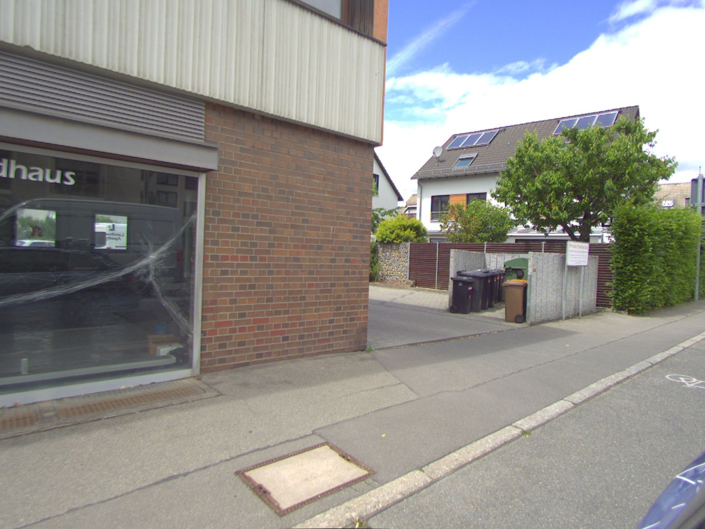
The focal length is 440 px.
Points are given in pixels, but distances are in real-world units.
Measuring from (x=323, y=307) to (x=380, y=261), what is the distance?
539 inches

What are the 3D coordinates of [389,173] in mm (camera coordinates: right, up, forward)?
(3188, 7604, 38200)

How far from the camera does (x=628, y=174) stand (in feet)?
42.0

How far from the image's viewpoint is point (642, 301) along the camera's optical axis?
12259mm

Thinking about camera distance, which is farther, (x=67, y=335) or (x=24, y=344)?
(x=67, y=335)

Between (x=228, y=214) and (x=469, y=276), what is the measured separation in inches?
309

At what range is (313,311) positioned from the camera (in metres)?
5.93

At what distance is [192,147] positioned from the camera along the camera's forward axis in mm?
4424

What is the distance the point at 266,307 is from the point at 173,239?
1390 millimetres

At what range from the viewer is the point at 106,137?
3.89 m

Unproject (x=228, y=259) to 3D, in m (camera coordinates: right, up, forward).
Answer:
(-1.46, 0.05, 5.11)

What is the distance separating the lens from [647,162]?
14.7 metres

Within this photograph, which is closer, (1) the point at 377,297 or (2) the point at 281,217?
(2) the point at 281,217

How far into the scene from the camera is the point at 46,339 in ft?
19.6

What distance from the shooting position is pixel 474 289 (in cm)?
1169

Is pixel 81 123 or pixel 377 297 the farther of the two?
pixel 377 297

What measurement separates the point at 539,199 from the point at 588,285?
352 centimetres

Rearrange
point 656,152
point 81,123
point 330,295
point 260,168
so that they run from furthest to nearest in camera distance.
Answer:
point 656,152, point 330,295, point 260,168, point 81,123

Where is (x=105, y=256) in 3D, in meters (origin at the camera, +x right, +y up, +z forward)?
(-7.90, 0.24, 13.72)

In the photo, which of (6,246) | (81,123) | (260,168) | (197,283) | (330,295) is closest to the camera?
(81,123)

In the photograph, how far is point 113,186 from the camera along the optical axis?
13.7 metres

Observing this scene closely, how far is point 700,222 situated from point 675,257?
60.9 inches

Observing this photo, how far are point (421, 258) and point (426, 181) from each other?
13.6m
